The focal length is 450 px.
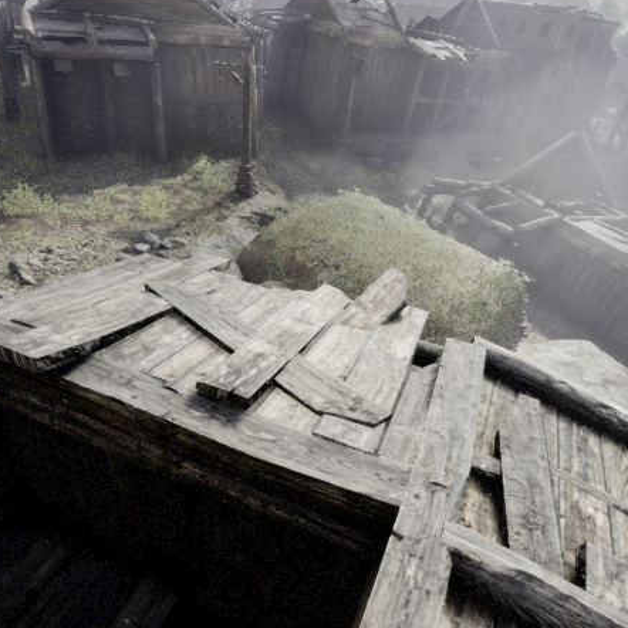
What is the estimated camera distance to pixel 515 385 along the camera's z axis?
4.43 meters

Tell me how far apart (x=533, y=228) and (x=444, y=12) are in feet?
187

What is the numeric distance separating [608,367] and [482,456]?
15.8 meters

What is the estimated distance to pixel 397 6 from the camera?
233 ft

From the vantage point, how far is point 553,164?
88.3 feet

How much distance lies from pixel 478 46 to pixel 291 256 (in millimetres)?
32207

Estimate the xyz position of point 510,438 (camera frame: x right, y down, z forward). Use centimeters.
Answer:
(157, 100, 358)

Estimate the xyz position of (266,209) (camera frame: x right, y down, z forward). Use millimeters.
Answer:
(-1960, -4221, 18988)

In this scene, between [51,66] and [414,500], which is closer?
[414,500]

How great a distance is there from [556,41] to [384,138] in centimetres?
1707

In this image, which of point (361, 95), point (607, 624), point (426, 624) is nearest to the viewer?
point (426, 624)

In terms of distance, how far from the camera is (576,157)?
27412 millimetres

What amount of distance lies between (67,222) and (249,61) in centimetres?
1287

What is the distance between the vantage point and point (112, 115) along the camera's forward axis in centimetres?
2163

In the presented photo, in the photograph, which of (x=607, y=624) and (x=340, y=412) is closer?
(x=607, y=624)

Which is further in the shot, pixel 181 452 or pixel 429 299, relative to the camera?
pixel 429 299

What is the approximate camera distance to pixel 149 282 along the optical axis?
535 centimetres

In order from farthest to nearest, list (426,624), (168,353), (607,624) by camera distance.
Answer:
(168,353)
(607,624)
(426,624)

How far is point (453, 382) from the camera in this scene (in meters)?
4.01

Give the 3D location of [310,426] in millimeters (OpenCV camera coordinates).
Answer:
(-28, 881, 3457)

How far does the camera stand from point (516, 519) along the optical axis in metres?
3.12

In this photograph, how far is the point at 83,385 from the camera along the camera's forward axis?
360cm

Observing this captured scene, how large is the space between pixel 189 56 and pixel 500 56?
85.1 ft
